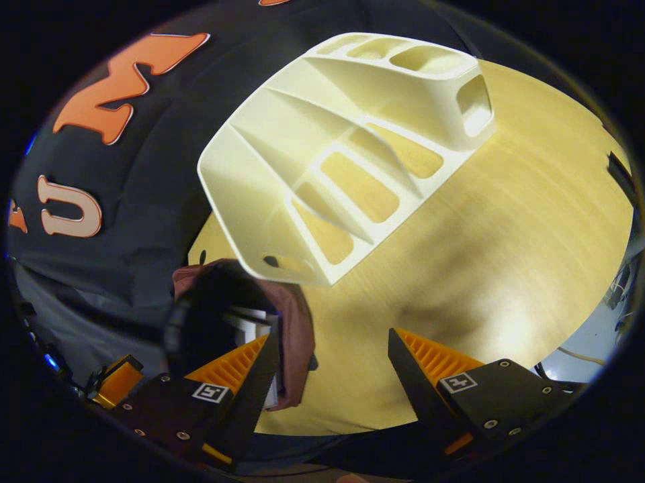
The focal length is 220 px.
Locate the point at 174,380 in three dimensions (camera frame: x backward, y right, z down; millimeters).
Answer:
(-60, -68, 71)

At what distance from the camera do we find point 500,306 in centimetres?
14.5

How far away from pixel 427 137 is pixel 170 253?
2.481 feet

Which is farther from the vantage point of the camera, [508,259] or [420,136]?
[420,136]

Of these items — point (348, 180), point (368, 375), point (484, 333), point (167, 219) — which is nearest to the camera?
point (484, 333)

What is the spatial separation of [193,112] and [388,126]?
0.456 meters

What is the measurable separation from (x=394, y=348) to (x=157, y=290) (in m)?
0.824

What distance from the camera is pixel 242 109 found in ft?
0.784

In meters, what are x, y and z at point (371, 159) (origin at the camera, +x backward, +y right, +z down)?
(-0.286, 0.071, -0.134)

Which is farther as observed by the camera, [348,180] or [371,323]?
[348,180]

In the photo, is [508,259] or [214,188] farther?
[214,188]

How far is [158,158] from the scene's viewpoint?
1.307ft

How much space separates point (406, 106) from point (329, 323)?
0.320 metres

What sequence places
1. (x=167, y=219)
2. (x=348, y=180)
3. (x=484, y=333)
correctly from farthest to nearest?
(x=167, y=219) → (x=348, y=180) → (x=484, y=333)

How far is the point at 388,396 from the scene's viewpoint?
18.3 centimetres

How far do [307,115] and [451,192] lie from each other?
0.804ft

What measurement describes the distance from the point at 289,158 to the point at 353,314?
11.44 inches

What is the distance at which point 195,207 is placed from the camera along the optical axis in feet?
1.876

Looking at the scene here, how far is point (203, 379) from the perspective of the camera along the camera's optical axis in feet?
0.239

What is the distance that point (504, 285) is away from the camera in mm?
148

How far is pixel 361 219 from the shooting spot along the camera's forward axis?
27.5 centimetres

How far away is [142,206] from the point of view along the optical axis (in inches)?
17.10

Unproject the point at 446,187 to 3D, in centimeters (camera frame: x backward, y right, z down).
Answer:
(-21.1, 14.2, -7.1)
